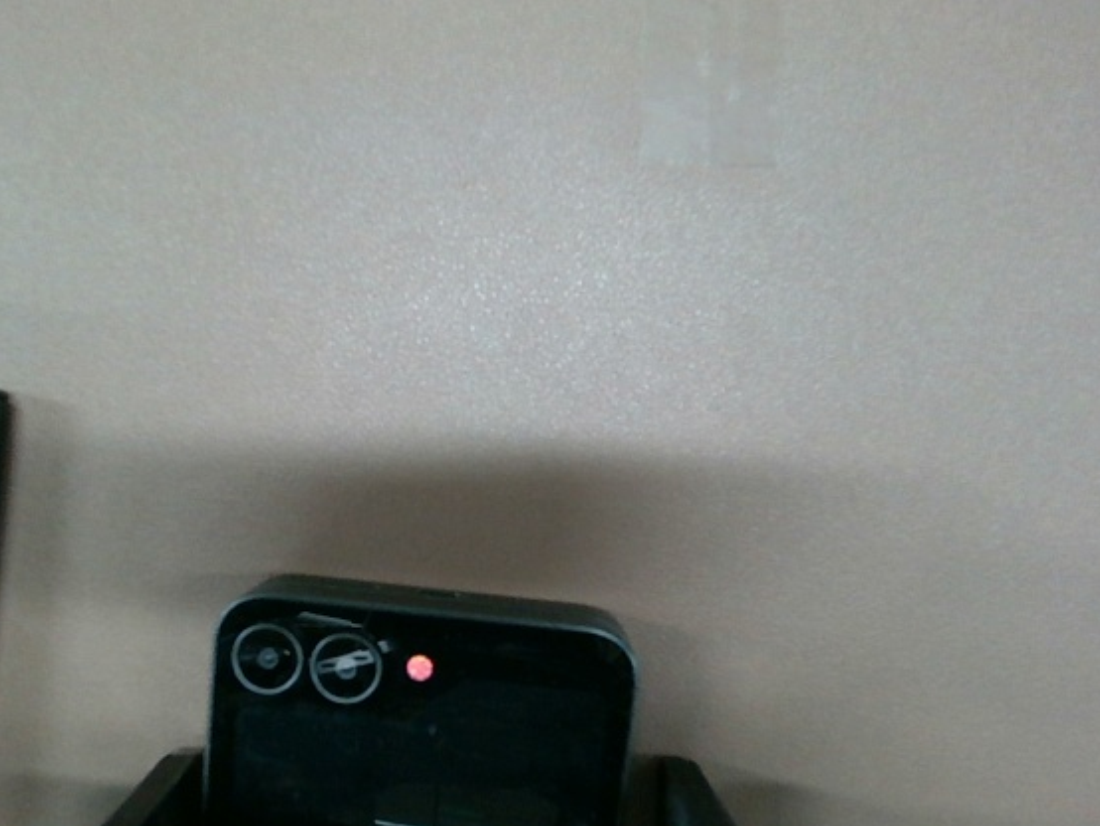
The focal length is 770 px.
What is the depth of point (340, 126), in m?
0.133
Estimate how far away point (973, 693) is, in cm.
13.8
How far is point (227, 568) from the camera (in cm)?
14.2
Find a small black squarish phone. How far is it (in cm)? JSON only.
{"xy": [419, 751], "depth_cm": 12.6}
